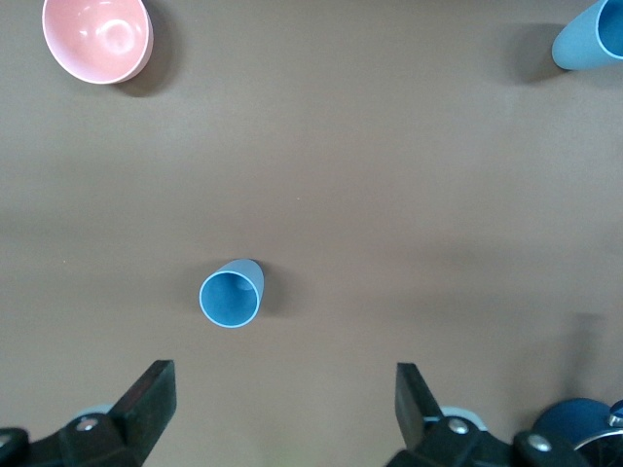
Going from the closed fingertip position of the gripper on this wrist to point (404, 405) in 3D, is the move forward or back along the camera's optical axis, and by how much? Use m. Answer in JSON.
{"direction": "back", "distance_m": 0.030}

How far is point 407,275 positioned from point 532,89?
318mm

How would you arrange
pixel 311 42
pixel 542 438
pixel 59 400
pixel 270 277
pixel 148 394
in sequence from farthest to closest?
pixel 59 400 → pixel 270 277 → pixel 311 42 → pixel 148 394 → pixel 542 438

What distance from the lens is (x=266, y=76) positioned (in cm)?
53.0

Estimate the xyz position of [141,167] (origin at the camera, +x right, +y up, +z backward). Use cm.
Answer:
(-25.8, 10.1, -56.1)

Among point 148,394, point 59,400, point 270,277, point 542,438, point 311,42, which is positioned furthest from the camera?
point 59,400

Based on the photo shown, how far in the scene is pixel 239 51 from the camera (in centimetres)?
52.4

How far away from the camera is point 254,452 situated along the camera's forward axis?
0.658 m

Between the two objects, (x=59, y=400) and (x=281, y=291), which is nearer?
(x=281, y=291)

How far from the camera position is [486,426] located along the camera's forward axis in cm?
63.5

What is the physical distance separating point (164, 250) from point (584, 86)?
0.658 m

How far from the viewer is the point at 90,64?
0.507 metres

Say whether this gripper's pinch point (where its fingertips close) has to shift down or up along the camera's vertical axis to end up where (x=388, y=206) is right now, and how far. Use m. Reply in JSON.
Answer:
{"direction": "up", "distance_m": 0.102}

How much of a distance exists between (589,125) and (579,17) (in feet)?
0.475

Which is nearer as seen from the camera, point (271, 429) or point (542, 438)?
point (542, 438)

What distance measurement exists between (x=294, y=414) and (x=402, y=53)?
0.593m

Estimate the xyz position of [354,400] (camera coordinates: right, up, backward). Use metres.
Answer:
(0.069, -0.278, -0.630)

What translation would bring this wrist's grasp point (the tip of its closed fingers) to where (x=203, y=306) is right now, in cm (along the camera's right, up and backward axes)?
(-13.2, -3.4, -32.4)

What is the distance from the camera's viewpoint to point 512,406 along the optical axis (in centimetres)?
62.5

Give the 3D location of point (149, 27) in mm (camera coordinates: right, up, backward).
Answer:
(-208, 263, -472)

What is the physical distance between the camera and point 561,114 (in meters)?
0.529

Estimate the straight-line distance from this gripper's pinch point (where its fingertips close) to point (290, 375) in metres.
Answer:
0.493

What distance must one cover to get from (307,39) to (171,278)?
0.410m

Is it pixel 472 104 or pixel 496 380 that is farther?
pixel 496 380

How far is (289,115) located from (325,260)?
8.72 inches

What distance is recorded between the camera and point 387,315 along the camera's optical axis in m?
0.598

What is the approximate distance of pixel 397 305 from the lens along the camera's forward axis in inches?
23.38
